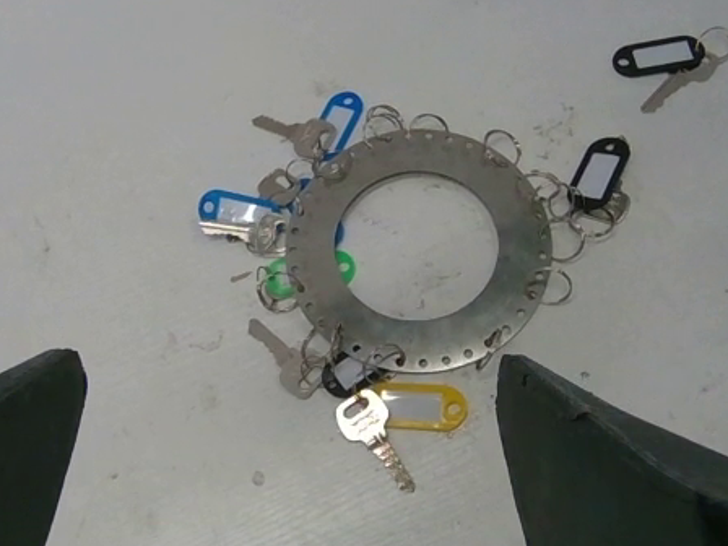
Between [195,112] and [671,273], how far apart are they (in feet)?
0.940

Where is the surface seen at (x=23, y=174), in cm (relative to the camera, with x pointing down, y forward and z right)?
(-6.3, 43.2, -21.7)

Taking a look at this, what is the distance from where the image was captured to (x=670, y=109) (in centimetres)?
39.8

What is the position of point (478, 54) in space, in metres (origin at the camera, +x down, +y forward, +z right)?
(-0.130, 0.427, 0.067)

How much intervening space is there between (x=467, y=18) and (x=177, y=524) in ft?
1.098

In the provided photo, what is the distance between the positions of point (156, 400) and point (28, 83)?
0.249m

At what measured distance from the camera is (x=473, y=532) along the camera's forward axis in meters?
0.323

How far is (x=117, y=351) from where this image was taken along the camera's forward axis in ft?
1.238

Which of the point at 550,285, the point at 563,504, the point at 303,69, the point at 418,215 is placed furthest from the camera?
the point at 303,69

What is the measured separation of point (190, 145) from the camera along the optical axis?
1.397 feet

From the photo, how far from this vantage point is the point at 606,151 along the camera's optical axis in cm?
39.0

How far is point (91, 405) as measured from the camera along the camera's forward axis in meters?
0.366

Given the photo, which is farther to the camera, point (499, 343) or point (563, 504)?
point (499, 343)

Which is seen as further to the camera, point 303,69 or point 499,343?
point 303,69

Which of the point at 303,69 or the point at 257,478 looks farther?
the point at 303,69

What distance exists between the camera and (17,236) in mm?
414

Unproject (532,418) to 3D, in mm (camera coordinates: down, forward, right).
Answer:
(26, 127, 30)

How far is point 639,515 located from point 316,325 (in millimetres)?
287

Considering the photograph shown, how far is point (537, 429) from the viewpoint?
124mm

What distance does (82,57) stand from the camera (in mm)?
464

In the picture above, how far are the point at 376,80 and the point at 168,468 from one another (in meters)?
0.253

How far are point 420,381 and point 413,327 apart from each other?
0.028 m

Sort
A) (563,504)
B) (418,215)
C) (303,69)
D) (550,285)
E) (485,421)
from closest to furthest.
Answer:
(563,504) → (485,421) → (550,285) → (418,215) → (303,69)
